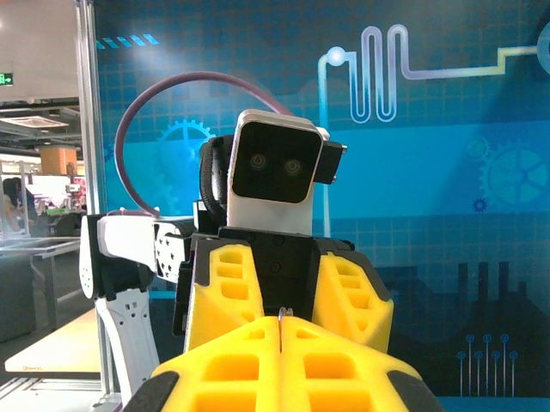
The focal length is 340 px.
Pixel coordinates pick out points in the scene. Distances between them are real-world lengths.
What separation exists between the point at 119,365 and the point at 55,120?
5438mm

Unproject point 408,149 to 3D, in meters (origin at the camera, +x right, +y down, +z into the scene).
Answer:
(0.284, -0.128, 0.719)

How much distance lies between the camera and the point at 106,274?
0.467 m

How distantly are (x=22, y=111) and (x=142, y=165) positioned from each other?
201.84 inches

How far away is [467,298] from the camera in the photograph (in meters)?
0.734

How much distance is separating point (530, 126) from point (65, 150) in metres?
5.437

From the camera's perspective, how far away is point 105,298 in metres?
0.465

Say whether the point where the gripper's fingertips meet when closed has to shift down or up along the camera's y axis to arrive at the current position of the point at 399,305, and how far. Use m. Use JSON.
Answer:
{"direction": "down", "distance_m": 0.181}

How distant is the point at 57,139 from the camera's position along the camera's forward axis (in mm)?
4851

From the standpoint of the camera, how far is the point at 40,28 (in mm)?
3646

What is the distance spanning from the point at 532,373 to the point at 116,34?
3.909 feet

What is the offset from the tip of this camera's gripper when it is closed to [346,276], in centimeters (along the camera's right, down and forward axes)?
(3.1, -0.4, 6.0)

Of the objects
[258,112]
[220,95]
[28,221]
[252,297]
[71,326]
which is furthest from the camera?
[28,221]

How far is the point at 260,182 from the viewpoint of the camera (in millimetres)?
183

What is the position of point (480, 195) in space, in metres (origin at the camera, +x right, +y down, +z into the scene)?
(0.439, -0.031, 0.716)

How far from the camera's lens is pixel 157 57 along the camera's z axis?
0.740m

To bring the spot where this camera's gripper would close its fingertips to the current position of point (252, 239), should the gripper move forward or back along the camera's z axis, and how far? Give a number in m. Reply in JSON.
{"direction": "forward", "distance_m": 0.089}

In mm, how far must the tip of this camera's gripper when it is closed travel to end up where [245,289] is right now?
41

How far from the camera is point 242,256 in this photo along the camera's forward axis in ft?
0.502

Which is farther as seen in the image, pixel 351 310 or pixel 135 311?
pixel 135 311

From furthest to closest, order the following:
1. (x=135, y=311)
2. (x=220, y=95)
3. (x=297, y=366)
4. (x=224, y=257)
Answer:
(x=220, y=95)
(x=135, y=311)
(x=224, y=257)
(x=297, y=366)

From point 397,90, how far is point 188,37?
46.5cm

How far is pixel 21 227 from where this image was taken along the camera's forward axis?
14.040ft

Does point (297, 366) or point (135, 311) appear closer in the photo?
point (297, 366)

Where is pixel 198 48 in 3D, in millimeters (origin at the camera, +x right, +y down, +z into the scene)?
(-169, -352, 731)

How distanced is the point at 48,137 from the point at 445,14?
5.532m

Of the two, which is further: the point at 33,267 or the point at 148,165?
the point at 33,267
